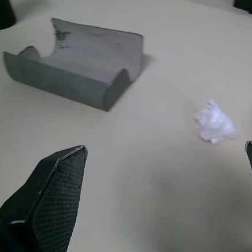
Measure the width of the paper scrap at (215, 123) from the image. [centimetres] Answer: 3.4 centimetres
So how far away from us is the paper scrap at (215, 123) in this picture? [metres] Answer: It's 0.217 metres away.
